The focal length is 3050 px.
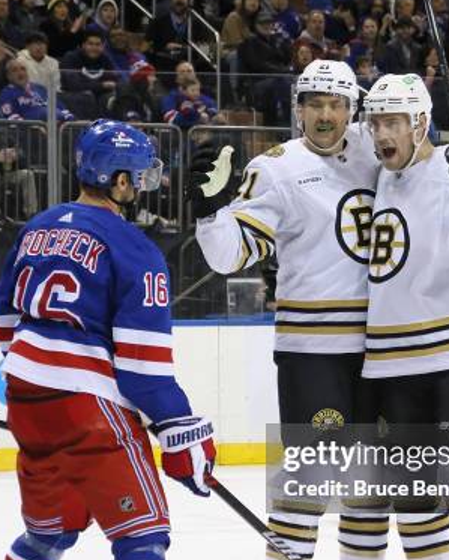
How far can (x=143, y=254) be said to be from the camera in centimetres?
634

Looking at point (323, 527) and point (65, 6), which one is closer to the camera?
point (323, 527)

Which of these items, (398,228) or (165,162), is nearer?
(398,228)

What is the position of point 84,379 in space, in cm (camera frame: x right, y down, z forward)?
(-29, 21, 637)

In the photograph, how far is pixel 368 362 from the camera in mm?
7391

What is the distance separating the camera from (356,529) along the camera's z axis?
7655 mm

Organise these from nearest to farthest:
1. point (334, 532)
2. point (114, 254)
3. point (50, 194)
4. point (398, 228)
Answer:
point (114, 254) → point (398, 228) → point (334, 532) → point (50, 194)

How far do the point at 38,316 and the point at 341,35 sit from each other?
1419 cm

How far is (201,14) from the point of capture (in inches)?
796

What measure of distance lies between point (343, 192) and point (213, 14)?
12.8 meters

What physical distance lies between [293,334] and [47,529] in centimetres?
120

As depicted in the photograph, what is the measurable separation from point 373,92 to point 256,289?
26.8 feet

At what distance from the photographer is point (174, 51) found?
746 inches

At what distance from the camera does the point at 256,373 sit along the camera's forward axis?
15398 mm

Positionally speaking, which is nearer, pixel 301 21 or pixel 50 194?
pixel 50 194

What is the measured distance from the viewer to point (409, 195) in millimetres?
7472

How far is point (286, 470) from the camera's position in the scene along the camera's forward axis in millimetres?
7702

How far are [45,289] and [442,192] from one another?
144 cm

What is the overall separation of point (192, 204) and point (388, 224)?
52cm

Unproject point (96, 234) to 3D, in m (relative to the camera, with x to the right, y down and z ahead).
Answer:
(-0.26, -0.09, 6.32)

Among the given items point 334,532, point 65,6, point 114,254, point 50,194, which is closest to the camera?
point 114,254

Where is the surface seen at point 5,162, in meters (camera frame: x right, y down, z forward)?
(-1.09, -0.58, 15.13)

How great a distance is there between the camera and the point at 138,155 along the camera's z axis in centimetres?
659
